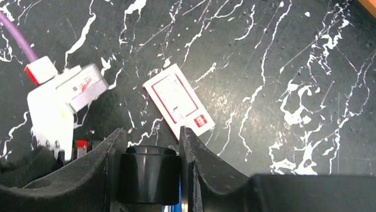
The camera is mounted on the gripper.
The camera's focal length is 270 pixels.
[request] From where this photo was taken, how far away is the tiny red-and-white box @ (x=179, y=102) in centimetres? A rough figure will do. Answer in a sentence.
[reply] That's 26 cm.
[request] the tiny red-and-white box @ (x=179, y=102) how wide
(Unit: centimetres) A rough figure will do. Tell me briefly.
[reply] Looks like 4 cm.
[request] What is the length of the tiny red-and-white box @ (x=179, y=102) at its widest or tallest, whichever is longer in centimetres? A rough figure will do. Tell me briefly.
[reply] Best guess, 7 cm.
